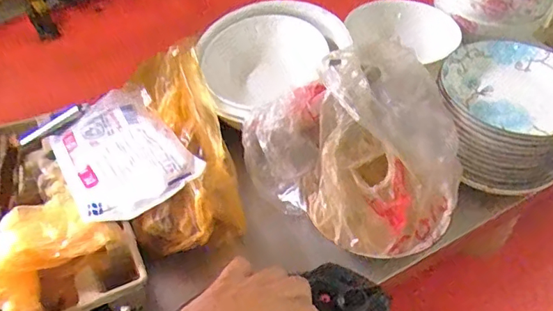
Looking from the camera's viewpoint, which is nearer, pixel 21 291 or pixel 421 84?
pixel 21 291

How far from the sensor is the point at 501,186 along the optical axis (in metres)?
0.68

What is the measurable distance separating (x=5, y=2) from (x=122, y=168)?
886 millimetres

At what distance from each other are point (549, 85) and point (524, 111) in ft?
0.20

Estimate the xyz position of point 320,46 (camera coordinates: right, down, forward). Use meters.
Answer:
(0.076, -0.191, 0.878)

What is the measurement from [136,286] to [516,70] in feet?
1.98

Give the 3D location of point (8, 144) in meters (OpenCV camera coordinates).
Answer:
(-0.360, -0.015, 0.675)

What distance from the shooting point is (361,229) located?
620 millimetres

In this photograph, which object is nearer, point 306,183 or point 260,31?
point 306,183

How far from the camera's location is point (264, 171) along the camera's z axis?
0.69 metres

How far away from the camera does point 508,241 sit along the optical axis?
0.82 metres

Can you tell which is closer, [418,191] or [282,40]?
[418,191]

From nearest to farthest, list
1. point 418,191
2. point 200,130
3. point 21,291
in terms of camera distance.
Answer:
point 21,291, point 418,191, point 200,130

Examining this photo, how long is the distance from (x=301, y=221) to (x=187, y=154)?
0.19 metres

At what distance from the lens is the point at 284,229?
71.0 cm

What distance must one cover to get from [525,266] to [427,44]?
15.95 inches

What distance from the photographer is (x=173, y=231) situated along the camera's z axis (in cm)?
61.3

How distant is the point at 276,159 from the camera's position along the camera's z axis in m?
0.68

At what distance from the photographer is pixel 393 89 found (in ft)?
2.34

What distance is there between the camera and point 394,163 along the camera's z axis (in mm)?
625

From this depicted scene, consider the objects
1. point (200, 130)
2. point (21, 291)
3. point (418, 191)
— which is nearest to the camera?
point (21, 291)

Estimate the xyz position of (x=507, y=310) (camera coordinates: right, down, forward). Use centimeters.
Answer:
(35.4, 23.7, 76.9)

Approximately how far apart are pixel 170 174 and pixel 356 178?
24.1 cm
